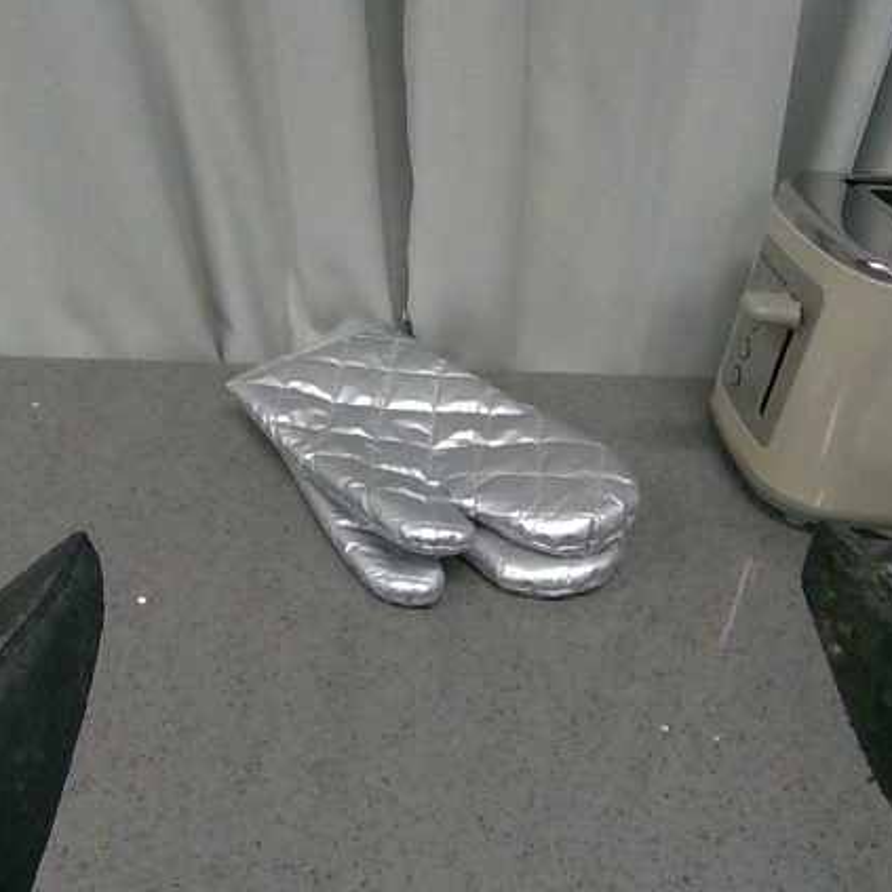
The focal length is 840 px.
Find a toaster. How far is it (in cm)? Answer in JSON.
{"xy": [878, 386], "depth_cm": 46.1}
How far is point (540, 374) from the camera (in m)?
0.69
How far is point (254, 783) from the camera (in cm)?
37.7
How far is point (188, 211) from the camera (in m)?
0.63
